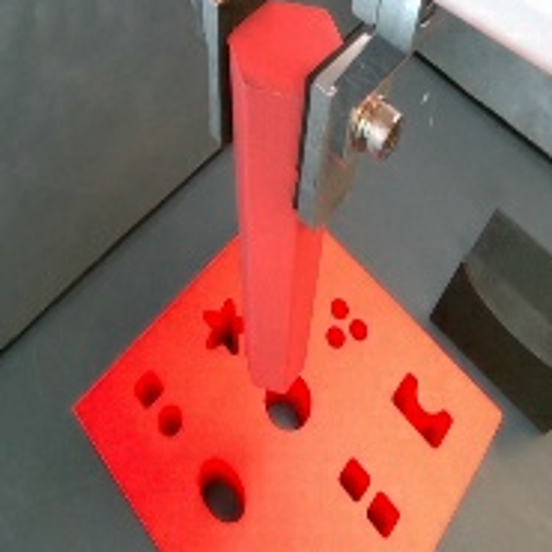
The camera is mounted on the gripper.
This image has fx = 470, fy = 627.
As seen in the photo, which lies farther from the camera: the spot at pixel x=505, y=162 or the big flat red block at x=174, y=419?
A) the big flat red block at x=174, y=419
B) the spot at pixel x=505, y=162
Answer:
B)
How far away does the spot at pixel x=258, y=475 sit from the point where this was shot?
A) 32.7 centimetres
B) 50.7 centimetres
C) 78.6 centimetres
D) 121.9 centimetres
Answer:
A)
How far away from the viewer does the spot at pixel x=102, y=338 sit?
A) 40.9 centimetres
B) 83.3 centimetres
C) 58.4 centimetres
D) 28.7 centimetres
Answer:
A)
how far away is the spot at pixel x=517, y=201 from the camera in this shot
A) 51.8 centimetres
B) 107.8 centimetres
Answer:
A)
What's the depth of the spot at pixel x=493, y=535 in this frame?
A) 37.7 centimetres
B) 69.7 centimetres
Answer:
A)
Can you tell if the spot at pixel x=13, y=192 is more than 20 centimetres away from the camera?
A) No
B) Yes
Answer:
B)
